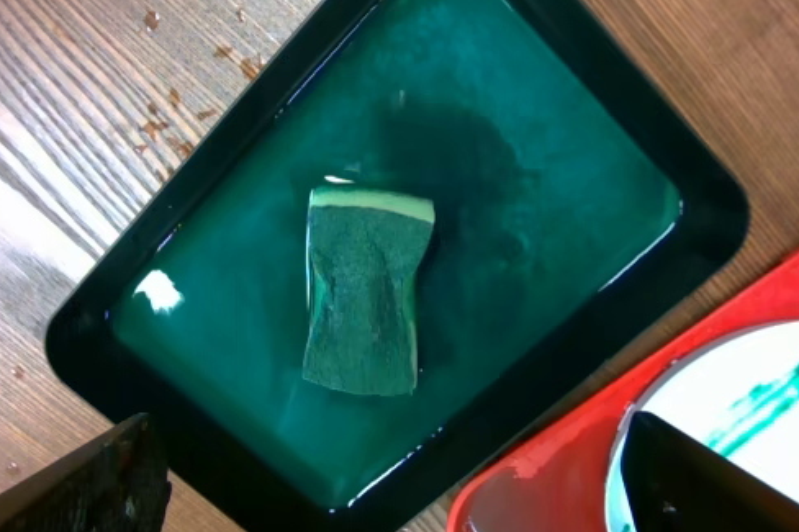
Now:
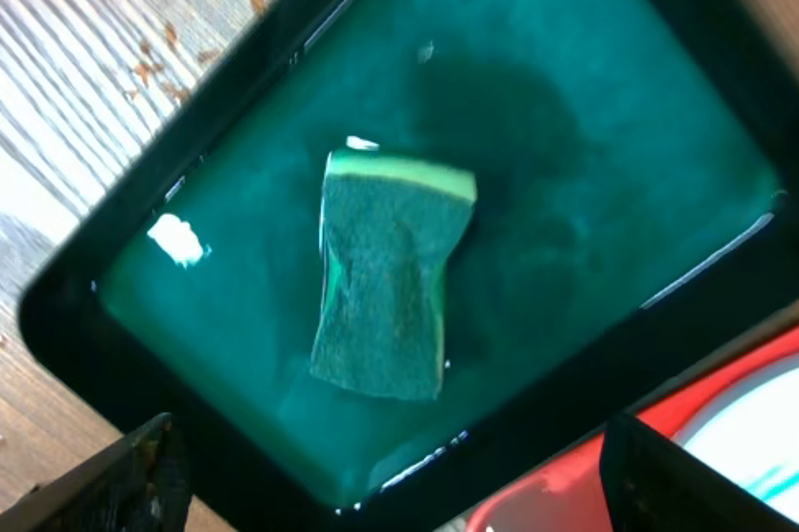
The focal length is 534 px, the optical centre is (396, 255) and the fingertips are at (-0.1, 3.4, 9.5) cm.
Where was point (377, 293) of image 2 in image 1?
[357, 304]
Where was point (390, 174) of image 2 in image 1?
[363, 204]
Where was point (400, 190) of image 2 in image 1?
[371, 216]
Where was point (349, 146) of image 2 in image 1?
[328, 183]
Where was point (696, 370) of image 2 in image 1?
[633, 357]
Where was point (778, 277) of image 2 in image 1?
[685, 272]
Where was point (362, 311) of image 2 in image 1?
[345, 321]
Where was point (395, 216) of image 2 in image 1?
[369, 238]
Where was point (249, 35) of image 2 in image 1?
[244, 98]
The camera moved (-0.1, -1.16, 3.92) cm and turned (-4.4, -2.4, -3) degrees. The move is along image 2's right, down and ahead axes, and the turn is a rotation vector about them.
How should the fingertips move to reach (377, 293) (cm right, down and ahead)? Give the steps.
Match in image 1: (357, 304)
Lens distortion: small
Corrected for the turn = (357, 304) rotated by (4.4, 2.4, 3) degrees = (378, 261)
Parallax in y = 261 - 293 = -32 px
Pixels from centre = 261 - 255 = 6 px
Depth = (focal length · move down - pixels from centre · move ahead) / parallax = (534 · (-1.16) - 6 · 3.92) / (-32) = (-619.44 - 23.52) / (-32) = -642.96 / (-32) = 20.1 cm
Right of the camera = (x - centre x) · depth / focal length = (377 - 396) · 20.1 / 534 = -0.7 cm
Down from the camera = (y - centre y) · depth / focal length = (293 - 255) · 20.1 / 534 = 1.4 cm
From the fingertips = (right, down, depth) - fingertips = (-0.7, 1.4, 20.1) - (-0.1, 3.4, 9.5) = (-0.6, -2.0, 10.6) cm
Would the fingertips close on that exact spot? no
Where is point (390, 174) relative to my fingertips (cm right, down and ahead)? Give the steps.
Match in image 1: (363, 204)
Lens distortion: small
Corrected for the turn = (363, 204) rotated by (4.4, 2.4, 3) degrees = (389, 161)
Parallax in y = 161 - 174 = -13 px
Pixels from centre = 161 - 255 = -94 px
Depth = (focal length · move down - pixels from centre · move ahead) / parallax = (534 · (-1.16) - (-94) · 3.92) / (-13) = (-619.44 - (-368.48)) / (-13) = -250.96 / (-13) = 19.3 cm
Right of the camera = (x - centre x) · depth / focal length = (390 - 396) · 19.3 / 534 = -0.2 cm
Down from the camera = (y - centre y) · depth / focal length = (174 - 255) · 19.3 / 534 = -2.9 cm
From the fingertips = (right, down, depth) - fingertips = (-0.2, -2.9, 19.3) - (-0.1, 3.4, 9.5) = (-0.1, -6.3, 9.8) cm
Would the fingertips close on that exact spot? no
